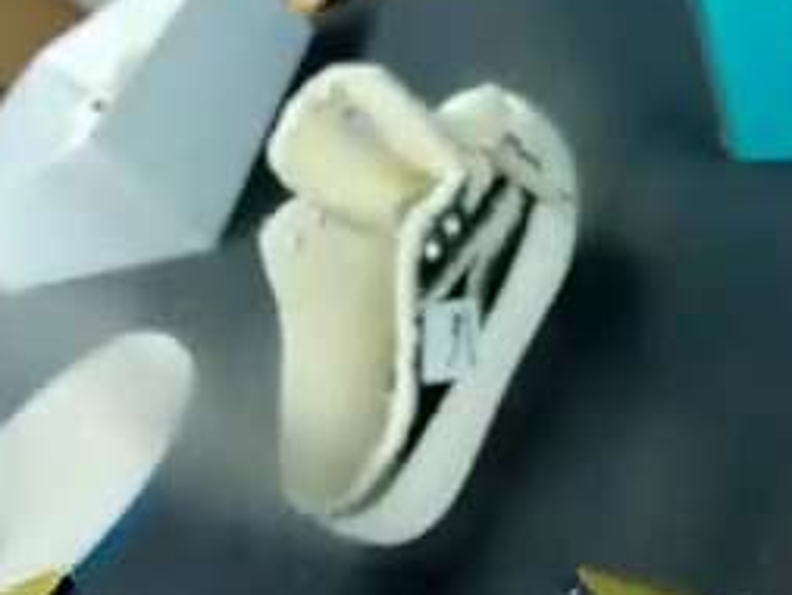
Judging from the image, how far is the insole at pixel (57, 439) from the white shoebox at pixel (154, 111)? Tell me briefly.
=> Roughly 312 mm in a straight line.
So how long's the shoe? Tell me briefly.
=> 199 mm end to end.
Which of the white shoebox and the insole is at the front, depth-wise? Answer in a sentence.
=> The nearer one is the insole.
Please tell me the depth of the shoe as seen from the camera. Answer in a sentence.
=> The camera is 263 mm from the shoe.
In the real world, how wide is the shoe? Tell me briefly.
=> About 133 mm, judging by the image.
